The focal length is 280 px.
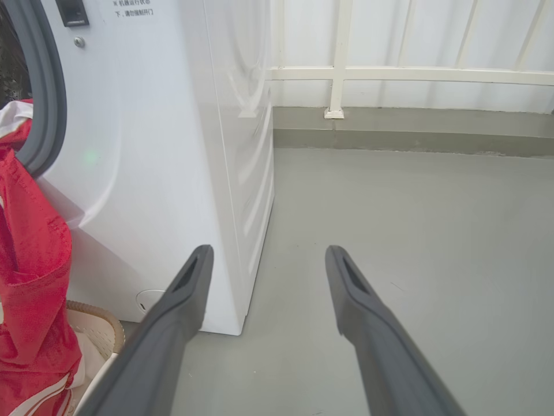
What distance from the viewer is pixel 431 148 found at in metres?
0.99

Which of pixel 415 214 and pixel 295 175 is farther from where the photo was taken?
pixel 295 175

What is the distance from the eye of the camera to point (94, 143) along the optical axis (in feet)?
0.91

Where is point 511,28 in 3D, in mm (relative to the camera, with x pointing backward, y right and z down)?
(-947, 748, -572)

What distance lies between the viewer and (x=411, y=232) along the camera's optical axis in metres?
0.68

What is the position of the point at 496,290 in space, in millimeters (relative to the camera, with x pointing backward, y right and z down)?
(-541, 417, 158)

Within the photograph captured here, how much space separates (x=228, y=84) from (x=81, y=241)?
0.27 meters

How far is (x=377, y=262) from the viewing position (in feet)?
1.98

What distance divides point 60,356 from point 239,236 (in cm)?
27.0

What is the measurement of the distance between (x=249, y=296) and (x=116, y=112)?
0.35 m

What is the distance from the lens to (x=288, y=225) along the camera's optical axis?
0.70 meters

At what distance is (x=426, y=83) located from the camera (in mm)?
1116

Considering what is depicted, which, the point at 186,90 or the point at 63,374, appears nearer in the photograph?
the point at 186,90

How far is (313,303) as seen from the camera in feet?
1.71

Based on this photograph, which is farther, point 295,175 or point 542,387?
point 295,175

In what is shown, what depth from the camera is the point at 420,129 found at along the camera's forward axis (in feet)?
3.27

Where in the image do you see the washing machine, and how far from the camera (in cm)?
(150, 145), 25.5 cm

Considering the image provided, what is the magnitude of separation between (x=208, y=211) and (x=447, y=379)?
42.7 cm
